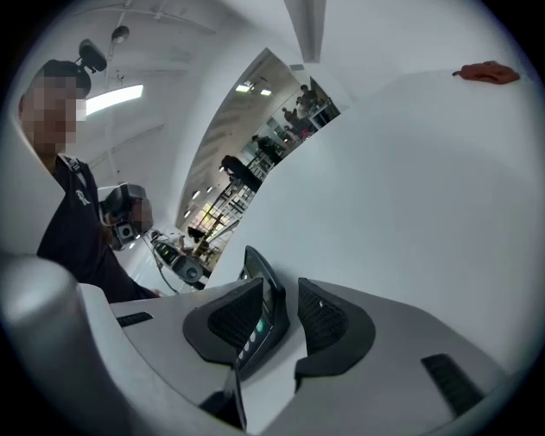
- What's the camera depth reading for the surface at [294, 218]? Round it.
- ~0.3 meters
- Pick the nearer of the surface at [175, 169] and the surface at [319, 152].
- The surface at [319, 152]
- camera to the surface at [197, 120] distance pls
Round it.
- ~2.1 meters
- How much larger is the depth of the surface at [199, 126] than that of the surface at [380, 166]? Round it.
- ~2.0 meters
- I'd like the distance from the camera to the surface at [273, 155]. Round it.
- ~4.1 meters
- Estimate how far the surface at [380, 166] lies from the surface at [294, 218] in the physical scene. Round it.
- ~0.2 meters
